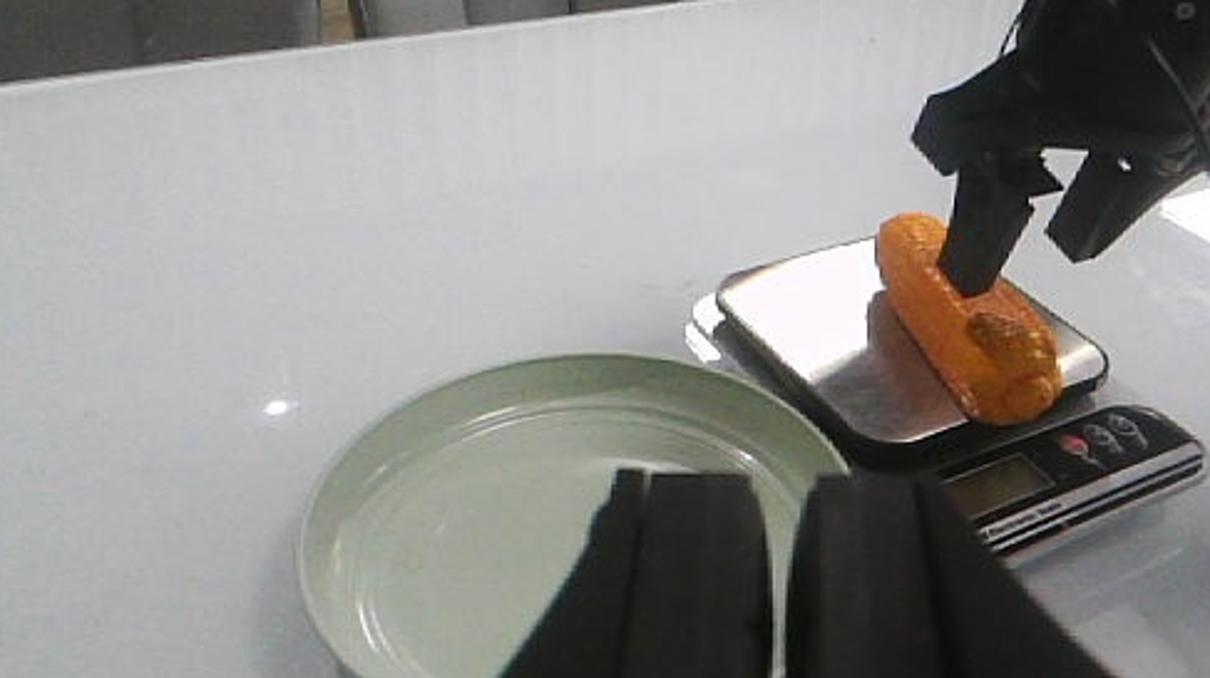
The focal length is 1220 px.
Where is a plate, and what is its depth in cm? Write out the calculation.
Pixel: (445, 527)
Edge pixels: (309, 605), (809, 423)
Size in the image = sqrt((809 - 309)**2 + (605 - 423)**2) = 532 px
Real size ~ 19.4 cm
Depth = focal length * real size / size in the image = 1220 * 19.4 / 532 = 44.5 cm
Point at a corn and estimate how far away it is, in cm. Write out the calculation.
Pixel: (987, 343)
Edge pixels: (919, 348), (1010, 283)
Size in the image = sqrt((1010 - 919)**2 + (348 - 283)**2) = 112 px
Real size ~ 4.7 cm
Depth = focal length * real size / size in the image = 1220 * 4.7 / 112 = 51.2 cm
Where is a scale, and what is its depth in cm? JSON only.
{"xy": [806, 324], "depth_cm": 53.8}
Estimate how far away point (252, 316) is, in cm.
58.4
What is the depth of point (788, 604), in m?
0.103
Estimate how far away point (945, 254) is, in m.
0.480
